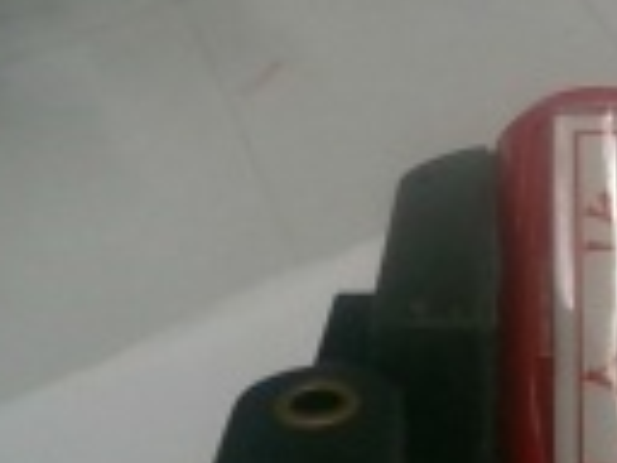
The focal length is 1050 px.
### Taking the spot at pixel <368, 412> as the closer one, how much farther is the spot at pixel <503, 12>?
189 mm behind.

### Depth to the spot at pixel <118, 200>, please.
The camera is 250 mm from the spot at pixel <118, 200>.

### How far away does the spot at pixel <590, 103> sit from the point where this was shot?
Looks like 101 mm.

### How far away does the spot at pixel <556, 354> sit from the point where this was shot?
It's about 89 mm away.

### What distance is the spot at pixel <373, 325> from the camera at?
Depth: 77 mm.

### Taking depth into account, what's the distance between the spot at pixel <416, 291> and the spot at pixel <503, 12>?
About 194 mm apart.

